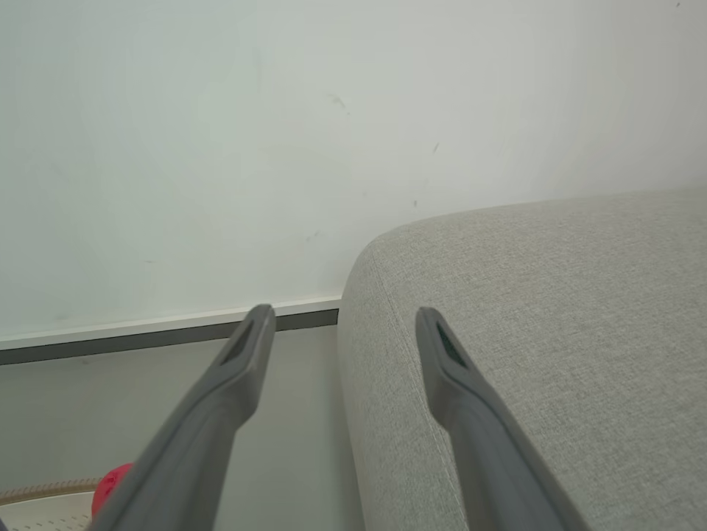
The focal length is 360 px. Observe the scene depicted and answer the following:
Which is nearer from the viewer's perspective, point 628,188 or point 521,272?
point 521,272

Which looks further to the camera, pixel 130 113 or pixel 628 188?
pixel 628 188

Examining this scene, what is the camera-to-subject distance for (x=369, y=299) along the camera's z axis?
0.327 metres

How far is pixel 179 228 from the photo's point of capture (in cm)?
60.3

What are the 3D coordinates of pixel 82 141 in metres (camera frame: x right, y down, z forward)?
(-0.391, -0.180, 0.518)

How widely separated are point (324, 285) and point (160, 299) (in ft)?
1.016

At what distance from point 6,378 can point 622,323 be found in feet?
3.164

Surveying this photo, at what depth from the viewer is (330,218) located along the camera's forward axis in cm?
63.4

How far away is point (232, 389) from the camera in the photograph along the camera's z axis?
0.077m

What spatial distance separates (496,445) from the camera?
0.063 m

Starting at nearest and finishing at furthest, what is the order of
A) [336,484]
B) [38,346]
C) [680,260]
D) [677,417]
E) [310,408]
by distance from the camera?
1. [677,417]
2. [680,260]
3. [336,484]
4. [310,408]
5. [38,346]

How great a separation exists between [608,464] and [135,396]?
69.6 centimetres

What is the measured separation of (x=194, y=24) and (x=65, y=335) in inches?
23.26

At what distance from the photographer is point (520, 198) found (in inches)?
26.12

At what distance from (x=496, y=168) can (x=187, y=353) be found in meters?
0.673

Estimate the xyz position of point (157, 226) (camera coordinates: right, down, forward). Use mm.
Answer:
(-324, -65, 595)

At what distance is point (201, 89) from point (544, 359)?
535mm

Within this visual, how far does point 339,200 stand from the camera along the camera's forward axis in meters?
0.619

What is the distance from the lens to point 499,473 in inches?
2.30

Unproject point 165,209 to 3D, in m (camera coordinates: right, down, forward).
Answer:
(-0.305, -0.091, 0.583)

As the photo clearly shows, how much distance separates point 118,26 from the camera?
0.460 metres

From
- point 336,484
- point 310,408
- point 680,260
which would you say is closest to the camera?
point 680,260
